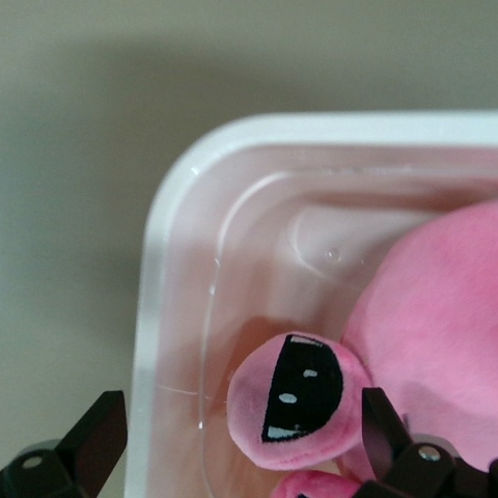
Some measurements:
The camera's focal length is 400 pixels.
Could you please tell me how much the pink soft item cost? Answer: Can't tell from the photo
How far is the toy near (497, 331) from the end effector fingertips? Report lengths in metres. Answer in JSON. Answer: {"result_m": 0.117}
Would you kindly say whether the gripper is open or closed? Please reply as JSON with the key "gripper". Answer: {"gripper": "open"}
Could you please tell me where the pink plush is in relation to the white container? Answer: Inside the white container
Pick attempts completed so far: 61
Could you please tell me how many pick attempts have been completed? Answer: 61 pick attempts
